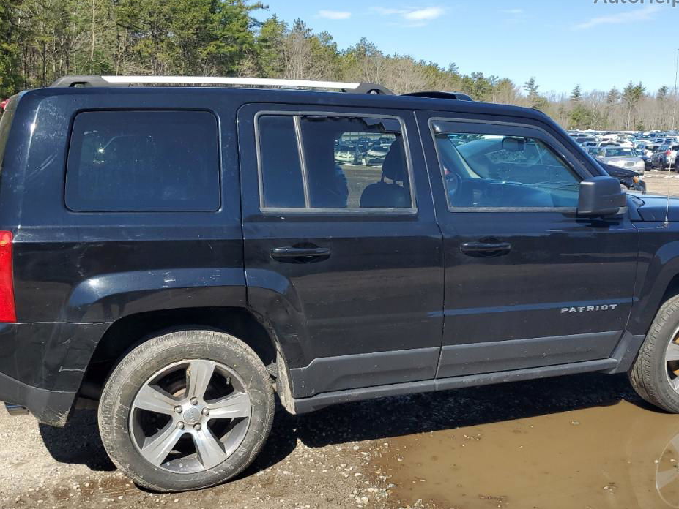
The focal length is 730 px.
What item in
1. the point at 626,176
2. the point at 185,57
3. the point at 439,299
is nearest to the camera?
the point at 439,299

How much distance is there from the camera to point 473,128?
4266 millimetres

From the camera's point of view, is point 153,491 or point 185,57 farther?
point 185,57

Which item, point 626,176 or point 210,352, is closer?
point 210,352

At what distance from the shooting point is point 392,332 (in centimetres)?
391

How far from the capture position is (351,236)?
378cm

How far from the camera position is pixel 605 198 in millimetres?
4149

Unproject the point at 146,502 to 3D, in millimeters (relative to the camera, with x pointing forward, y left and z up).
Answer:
(3701, 981, -1264)

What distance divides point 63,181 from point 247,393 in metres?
1.36

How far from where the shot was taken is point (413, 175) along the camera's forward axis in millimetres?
4025

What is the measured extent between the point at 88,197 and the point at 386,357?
1.72 m

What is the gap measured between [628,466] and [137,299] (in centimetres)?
285

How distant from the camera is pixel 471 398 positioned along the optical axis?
5.08 meters

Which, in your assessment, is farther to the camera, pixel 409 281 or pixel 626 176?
pixel 626 176

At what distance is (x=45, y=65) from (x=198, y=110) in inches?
2275

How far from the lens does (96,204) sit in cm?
350

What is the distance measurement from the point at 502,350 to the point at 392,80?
65573mm

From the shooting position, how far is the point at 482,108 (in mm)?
4270

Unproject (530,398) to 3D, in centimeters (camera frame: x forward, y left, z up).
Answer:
(509, -135, -102)

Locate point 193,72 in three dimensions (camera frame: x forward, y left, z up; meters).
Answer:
(60.91, 11.89, 14.90)

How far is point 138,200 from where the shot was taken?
11.7ft

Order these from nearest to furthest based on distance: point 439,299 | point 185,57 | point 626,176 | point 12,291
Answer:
point 12,291 < point 439,299 < point 626,176 < point 185,57

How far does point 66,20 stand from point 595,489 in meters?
60.2
